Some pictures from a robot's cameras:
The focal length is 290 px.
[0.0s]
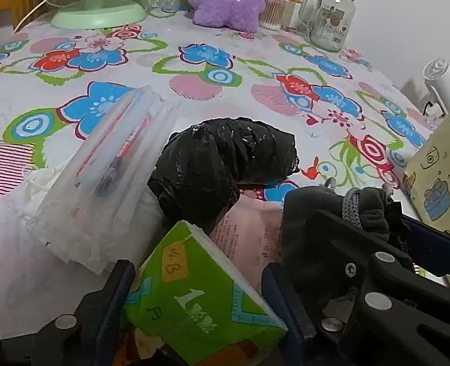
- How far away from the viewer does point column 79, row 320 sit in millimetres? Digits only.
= 70
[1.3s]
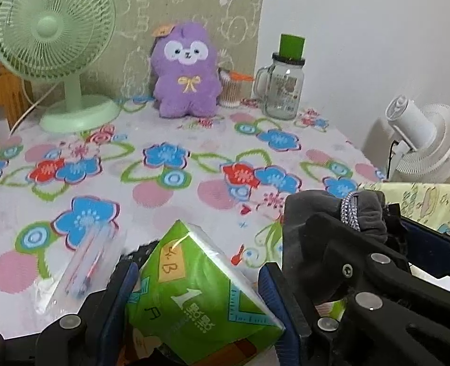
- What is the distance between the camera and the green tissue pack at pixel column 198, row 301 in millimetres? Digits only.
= 84
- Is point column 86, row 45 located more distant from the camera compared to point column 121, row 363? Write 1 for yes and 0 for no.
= 1
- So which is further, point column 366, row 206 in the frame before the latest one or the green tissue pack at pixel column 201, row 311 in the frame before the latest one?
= point column 366, row 206 in the frame before the latest one
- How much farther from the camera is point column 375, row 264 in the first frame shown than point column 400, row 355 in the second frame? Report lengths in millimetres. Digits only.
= 35
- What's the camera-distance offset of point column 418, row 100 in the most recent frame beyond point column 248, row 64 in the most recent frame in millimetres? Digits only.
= 165
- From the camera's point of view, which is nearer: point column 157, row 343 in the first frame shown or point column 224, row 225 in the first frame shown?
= point column 157, row 343 in the first frame shown
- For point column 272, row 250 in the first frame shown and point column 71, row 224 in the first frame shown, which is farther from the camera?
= point column 272, row 250 in the first frame shown
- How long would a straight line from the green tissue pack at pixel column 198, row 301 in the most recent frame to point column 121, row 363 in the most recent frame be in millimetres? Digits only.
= 37
